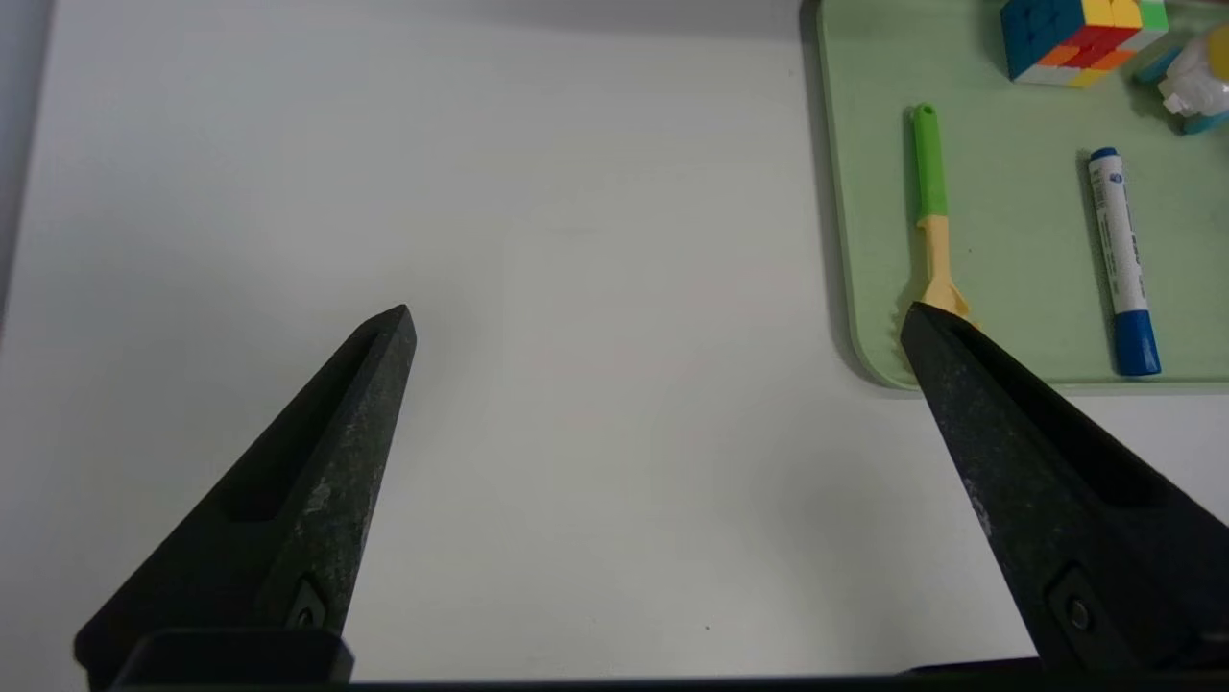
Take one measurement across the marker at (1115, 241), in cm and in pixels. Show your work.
Actual size ≈ 14.3 cm
Edges: (1098, 148), (1141, 375)
Size in pixels = √((1141 - 1098)² + (375 - 148)²) = 231 px
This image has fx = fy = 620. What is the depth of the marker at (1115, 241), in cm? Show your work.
Depth = focal length · actual size / size in pixels = 620 · 14.3 / 231 = 38.4 cm
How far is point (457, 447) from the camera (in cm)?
31.3
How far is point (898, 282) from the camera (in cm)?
36.1
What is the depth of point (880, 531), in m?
0.333
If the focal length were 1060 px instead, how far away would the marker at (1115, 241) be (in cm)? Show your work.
Depth = focal length · actual size / size in pixels = 1060 · 14.3 / 231 = 65.6 cm
